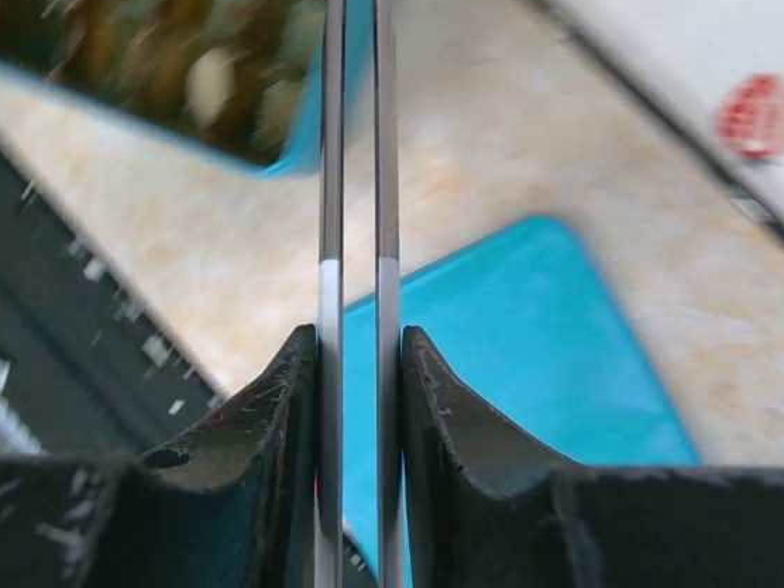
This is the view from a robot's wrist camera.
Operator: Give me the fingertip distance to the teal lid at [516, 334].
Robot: 7.1 inches
